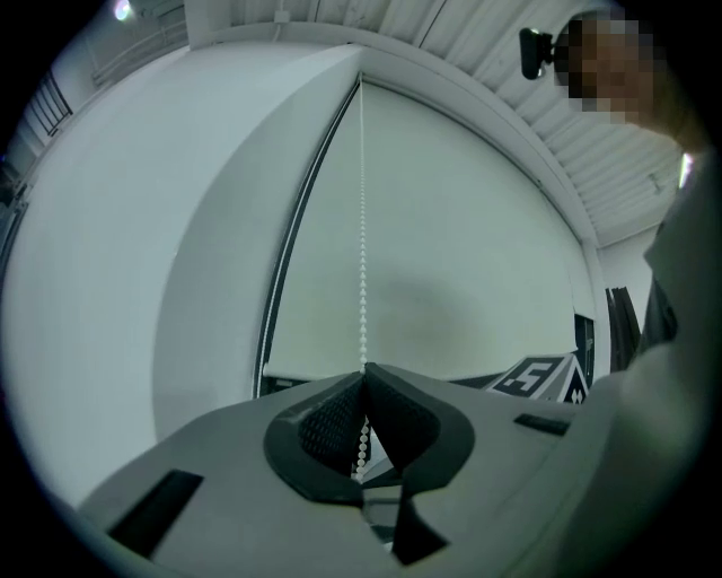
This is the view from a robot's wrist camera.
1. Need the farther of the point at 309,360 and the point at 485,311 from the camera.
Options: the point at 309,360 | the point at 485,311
the point at 485,311
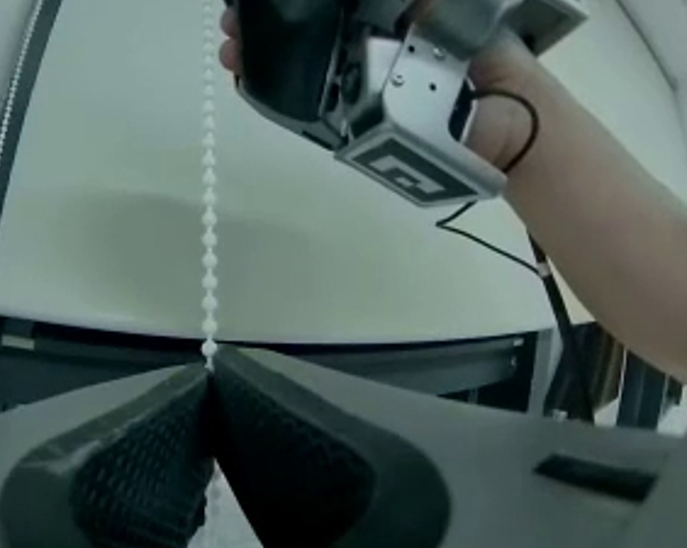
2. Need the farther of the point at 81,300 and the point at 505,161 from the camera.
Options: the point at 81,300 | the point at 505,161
the point at 81,300
